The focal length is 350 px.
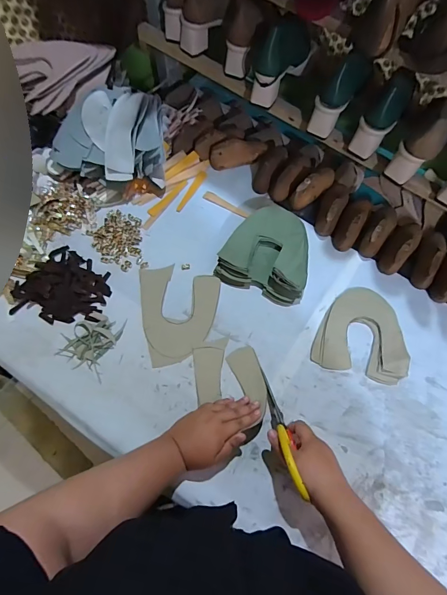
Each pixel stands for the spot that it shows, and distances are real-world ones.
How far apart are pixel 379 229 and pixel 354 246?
62 mm

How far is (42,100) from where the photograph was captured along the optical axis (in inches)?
28.41

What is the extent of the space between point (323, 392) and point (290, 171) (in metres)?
0.456

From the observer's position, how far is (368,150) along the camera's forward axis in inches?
26.21

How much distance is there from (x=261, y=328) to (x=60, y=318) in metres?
0.377

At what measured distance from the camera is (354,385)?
61.7 centimetres

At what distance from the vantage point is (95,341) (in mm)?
624

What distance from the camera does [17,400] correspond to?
4.343 ft

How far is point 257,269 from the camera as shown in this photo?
0.679m

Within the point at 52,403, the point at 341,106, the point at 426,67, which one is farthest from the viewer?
the point at 341,106

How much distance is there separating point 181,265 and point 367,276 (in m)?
0.377

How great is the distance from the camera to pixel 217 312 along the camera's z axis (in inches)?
26.17

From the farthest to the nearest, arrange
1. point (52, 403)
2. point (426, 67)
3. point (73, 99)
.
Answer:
point (73, 99), point (52, 403), point (426, 67)

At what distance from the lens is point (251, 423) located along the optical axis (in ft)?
1.778

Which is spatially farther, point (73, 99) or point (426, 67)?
point (73, 99)

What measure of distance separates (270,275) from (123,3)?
857 millimetres

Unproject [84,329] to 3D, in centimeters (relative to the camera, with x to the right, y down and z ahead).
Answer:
(-25.8, 5.9, 64.2)

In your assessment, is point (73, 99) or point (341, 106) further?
point (73, 99)

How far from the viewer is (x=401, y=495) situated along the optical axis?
54.4 cm

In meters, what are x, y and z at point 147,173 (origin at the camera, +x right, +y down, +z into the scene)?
(-0.158, -0.260, 0.729)

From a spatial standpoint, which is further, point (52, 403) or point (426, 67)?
point (52, 403)

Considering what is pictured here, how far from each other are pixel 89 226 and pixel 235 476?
1.840 ft

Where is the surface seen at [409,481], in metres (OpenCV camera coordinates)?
(0.301, 0.297, 0.554)
